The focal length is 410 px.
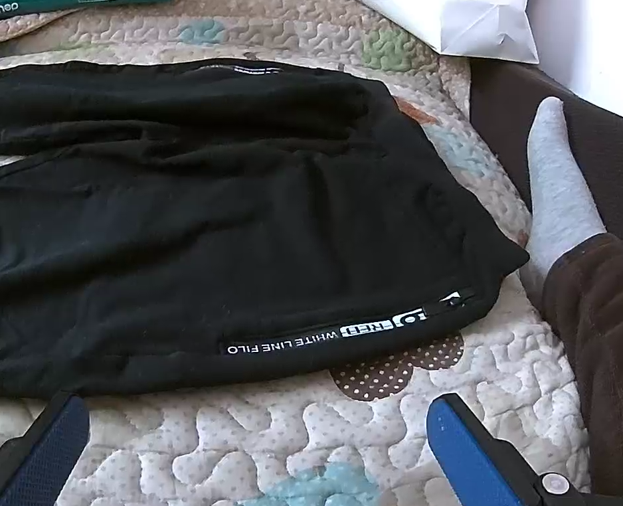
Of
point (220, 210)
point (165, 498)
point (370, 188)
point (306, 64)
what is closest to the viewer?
point (165, 498)

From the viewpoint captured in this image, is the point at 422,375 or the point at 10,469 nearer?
the point at 10,469

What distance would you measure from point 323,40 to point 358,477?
1.743ft

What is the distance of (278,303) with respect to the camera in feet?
0.694

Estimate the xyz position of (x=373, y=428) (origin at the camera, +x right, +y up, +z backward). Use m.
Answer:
(0.031, -0.082, -0.178)

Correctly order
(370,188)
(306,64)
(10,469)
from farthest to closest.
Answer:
1. (306,64)
2. (370,188)
3. (10,469)

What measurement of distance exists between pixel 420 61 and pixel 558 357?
464 mm

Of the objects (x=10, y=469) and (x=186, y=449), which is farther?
(x=186, y=449)

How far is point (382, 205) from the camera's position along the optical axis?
274mm

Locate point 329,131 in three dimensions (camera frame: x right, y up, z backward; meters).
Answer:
(0.016, 0.098, -0.318)

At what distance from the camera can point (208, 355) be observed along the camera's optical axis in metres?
0.179

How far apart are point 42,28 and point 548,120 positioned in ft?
2.052

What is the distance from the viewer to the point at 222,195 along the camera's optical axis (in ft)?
0.835

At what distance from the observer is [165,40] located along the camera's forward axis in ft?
1.528

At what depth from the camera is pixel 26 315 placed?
0.548 feet

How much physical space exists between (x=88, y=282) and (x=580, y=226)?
0.358m

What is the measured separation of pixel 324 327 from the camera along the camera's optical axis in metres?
0.208

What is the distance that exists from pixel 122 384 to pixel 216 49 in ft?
1.402

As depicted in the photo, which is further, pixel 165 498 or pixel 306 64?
pixel 306 64

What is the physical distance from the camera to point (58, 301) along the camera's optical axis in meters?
0.178

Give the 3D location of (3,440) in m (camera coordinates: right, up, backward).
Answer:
(-0.130, -0.080, -0.125)

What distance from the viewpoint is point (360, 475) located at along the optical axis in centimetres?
16.0

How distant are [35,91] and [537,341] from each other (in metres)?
0.407
